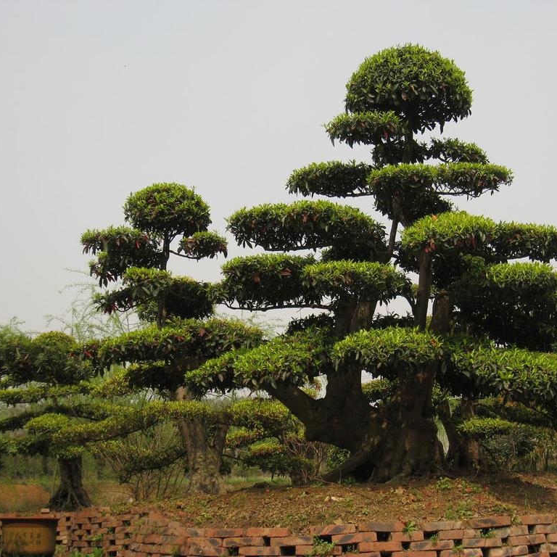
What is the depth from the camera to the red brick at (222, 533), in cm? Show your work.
Edge pixels: (206, 533), (242, 533)
Actual span across the line of sight ≈ 33.5 cm
Span in pixels = 242 - 206 = 36 px
Focal length ≈ 720 px
Depth = focal length × actual span / span in pixels = 720 × 33.5 / 36 = 670.0 cm
